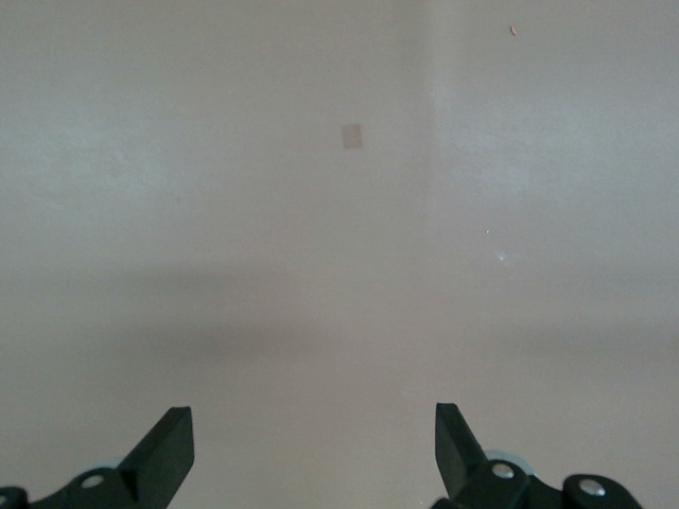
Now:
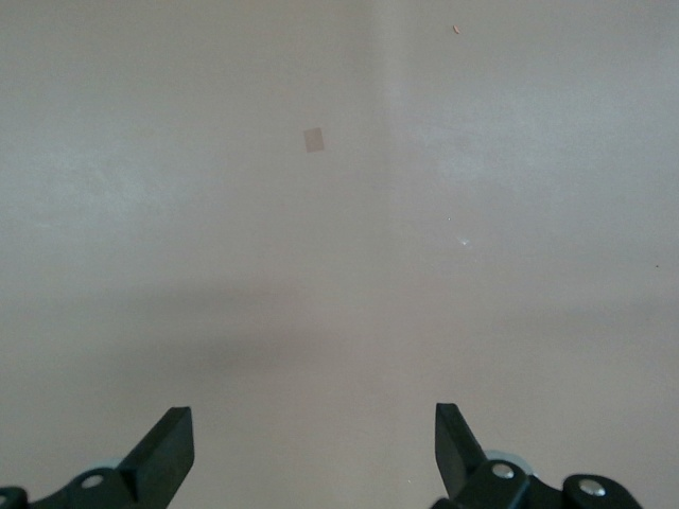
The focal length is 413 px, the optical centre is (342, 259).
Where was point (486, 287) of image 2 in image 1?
[520, 307]
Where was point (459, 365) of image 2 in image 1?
[484, 385]
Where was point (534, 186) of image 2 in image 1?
[580, 203]
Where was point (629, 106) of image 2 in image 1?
out of view
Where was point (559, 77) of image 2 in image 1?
[618, 91]
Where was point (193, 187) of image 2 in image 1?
[218, 176]
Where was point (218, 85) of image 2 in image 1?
[254, 69]
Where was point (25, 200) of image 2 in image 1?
[37, 177]
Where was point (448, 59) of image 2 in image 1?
[502, 62]
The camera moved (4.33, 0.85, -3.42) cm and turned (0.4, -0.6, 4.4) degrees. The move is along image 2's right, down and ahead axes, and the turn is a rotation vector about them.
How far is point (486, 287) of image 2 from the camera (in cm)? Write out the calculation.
In image 1: (520, 307)
Lens distortion: small
With the camera's turn undone = (520, 307) rotated by (-0.4, 0.6, -4.4) degrees = (529, 296)
Parallax in x = 529 - 486 = 43 px
Pixels from centre = 529 - 342 = 187 px
Depth = (focal length × move right - pixels from centre × move ahead) / parallax = (413 × 4.33 - 187 × (-3.42)) / 43 = (1788.29 - (-639.54)) / 43 = 2427.83 / 43 = 56.5 cm
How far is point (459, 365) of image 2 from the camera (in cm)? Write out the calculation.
In image 1: (484, 385)
Lens distortion: small
With the camera's turn undone = (484, 385) rotated by (-0.4, 0.6, -4.4) degrees = (499, 377)
Parallax in x = 499 - 459 = 40 px
Pixels from centre = 499 - 342 = 157 px
Depth = (focal length × move right - pixels from centre × move ahead) / parallax = (413 × 4.33 - 157 × (-3.42)) / 40 = (1788.29 - (-536.94)) / 40 = 2325.23 / 40 = 58.1 cm
